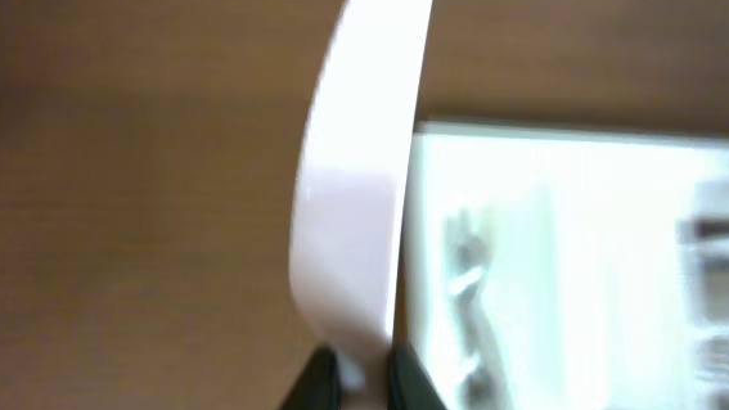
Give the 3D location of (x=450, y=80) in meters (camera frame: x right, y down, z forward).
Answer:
(0.060, -0.086, 0.290)

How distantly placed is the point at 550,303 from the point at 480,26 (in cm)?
20.0

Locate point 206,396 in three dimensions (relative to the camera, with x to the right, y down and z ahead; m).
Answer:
(-0.090, 0.109, 0.233)

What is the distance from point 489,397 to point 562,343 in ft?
0.202

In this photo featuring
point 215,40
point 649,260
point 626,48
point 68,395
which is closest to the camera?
point 68,395

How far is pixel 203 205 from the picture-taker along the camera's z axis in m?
0.249

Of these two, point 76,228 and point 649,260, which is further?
point 649,260

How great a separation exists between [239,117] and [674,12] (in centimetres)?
35.0

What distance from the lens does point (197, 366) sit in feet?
0.771

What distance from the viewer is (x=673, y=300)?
291 mm

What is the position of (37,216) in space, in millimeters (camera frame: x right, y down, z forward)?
(-183, 6, 232)

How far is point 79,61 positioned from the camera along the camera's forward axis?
249mm

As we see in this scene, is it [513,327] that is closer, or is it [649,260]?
[513,327]

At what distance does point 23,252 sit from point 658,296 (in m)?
0.403

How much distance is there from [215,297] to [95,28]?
177mm

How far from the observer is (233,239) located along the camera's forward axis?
9.80 inches

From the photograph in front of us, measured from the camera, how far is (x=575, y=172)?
29.0 cm

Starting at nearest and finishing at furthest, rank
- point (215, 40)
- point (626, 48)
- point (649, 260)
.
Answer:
1. point (215, 40)
2. point (649, 260)
3. point (626, 48)

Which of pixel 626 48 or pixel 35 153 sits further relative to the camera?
pixel 626 48

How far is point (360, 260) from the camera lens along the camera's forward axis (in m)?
0.081

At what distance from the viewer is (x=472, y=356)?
0.264 metres

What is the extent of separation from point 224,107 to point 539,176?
212 mm

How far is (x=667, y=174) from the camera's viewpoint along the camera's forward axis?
0.280 metres
